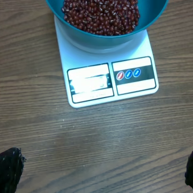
[request] what's the side-to-side gap from the fingers to the scale @ (113,80)
I need it in cm. Return JSON. Count right as positive.
[reply] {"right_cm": 0.9}
[request] Given the gripper's current pointing direction, how far ahead of the fingertips is the scale @ (113,80) in cm? Return JSON.
[reply] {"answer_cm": 19.8}
